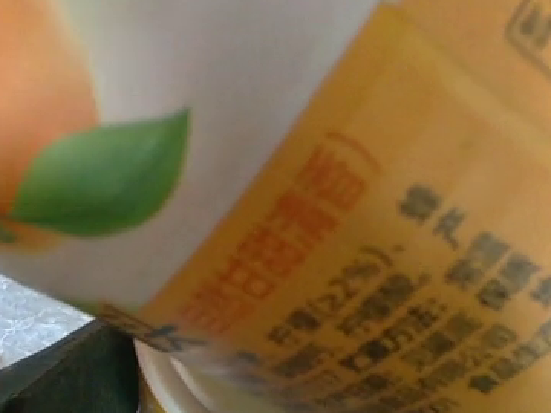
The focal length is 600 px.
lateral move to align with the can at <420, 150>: 0.009 m to the right
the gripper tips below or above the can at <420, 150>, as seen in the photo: below
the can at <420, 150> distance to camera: 0.043 m
